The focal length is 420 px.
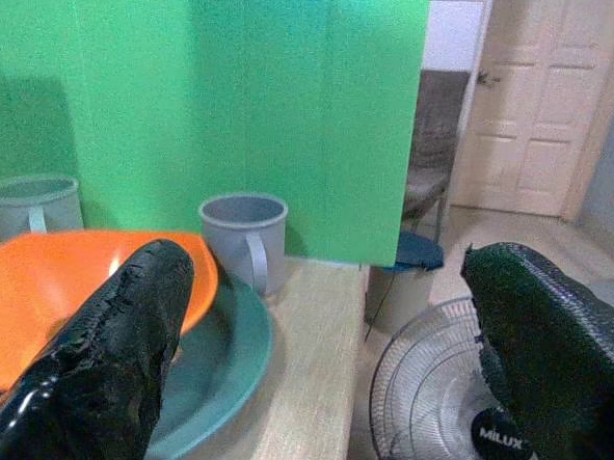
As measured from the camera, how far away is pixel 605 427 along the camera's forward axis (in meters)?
0.063

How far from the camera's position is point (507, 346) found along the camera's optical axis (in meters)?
0.082

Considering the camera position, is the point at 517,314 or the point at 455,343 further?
the point at 455,343

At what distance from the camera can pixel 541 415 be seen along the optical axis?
73 millimetres

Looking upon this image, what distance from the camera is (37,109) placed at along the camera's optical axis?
1.564ft

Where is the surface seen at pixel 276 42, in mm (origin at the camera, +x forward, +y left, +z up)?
(401, 29, 180)

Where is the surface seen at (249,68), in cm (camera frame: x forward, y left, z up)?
(41.4, 5.6, 16.0)

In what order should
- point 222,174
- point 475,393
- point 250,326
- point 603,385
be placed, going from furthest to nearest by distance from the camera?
point 475,393, point 222,174, point 250,326, point 603,385

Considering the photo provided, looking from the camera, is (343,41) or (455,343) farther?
(455,343)

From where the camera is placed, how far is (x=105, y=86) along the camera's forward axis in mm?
450

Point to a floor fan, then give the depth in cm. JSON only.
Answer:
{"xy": [456, 411], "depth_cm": 73.1}

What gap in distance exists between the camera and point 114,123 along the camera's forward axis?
1.520 feet

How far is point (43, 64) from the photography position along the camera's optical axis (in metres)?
0.455

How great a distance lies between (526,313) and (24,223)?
0.434m

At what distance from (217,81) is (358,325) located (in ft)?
0.905

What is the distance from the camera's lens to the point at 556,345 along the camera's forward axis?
0.229 feet

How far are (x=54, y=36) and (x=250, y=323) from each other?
374mm

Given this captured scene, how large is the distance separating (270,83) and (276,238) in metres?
0.158
